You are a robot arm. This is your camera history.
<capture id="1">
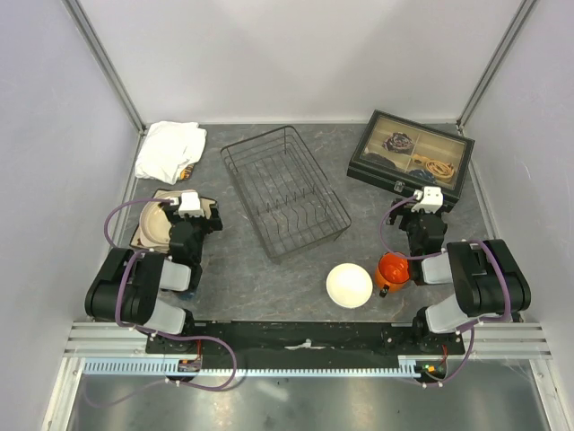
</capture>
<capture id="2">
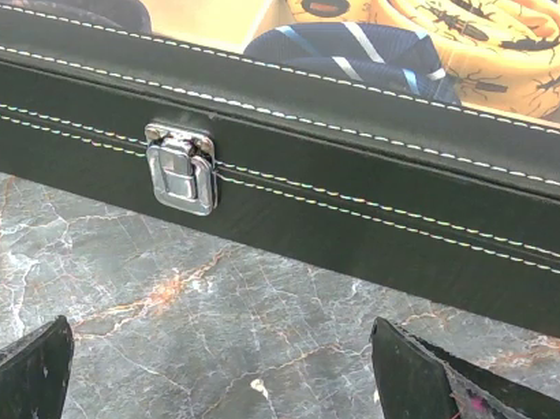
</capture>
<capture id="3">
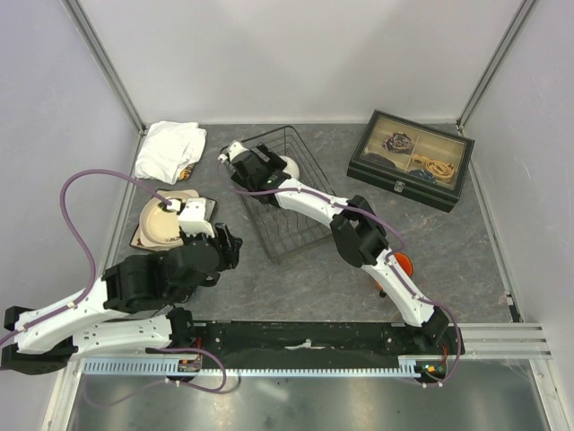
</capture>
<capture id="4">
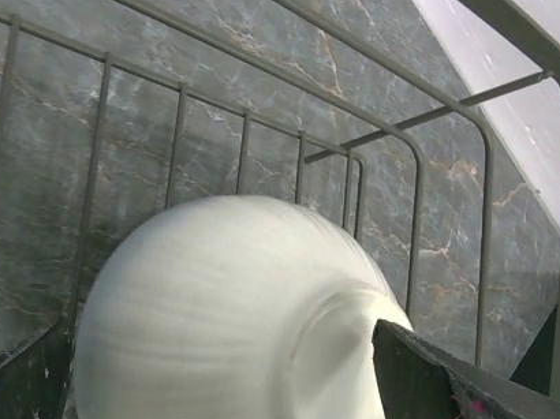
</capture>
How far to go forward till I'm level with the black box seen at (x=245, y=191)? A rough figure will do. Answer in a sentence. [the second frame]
Measured along the approach axis, the fingertips are short of the black box seen at (x=245, y=191) by 7 centimeters.

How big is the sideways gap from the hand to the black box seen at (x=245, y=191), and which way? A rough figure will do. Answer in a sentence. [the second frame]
With respect to the gripper tips, the lateral displacement of the black box seen at (x=245, y=191) is 1 centimeter right.

